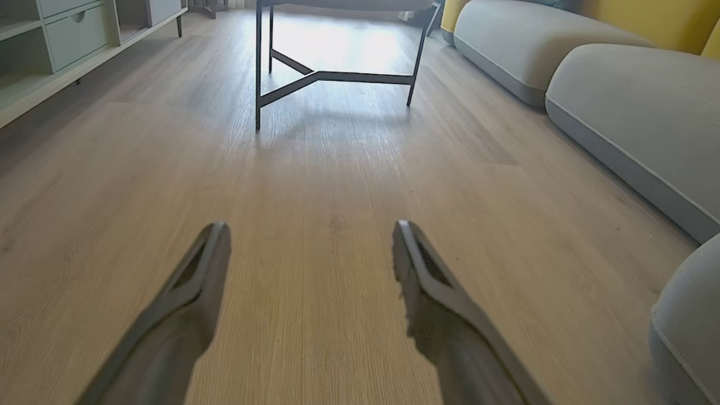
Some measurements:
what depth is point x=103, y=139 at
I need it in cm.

120.7

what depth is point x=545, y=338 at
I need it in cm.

78.4

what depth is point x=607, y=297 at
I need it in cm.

89.8

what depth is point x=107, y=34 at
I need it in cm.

138.8

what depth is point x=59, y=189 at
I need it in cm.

97.5

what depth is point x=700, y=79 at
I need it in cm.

117.7

